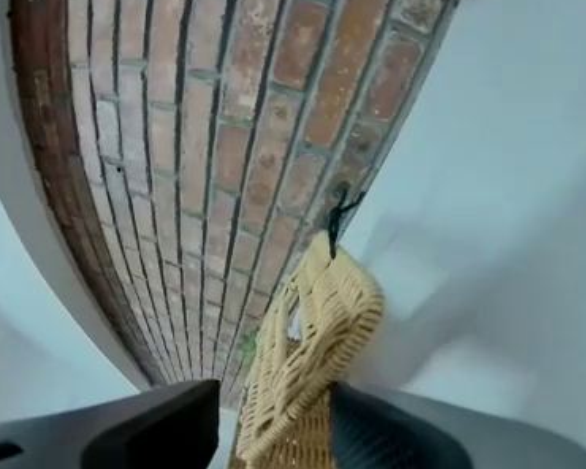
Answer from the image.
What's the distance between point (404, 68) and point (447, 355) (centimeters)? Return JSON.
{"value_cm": 30.1}
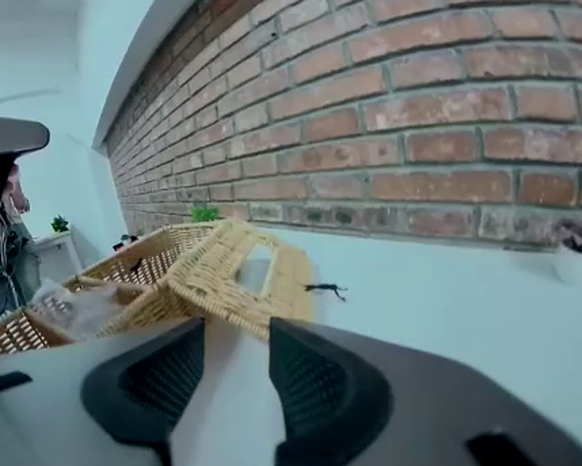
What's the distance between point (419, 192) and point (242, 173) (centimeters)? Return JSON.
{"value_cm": 39.0}
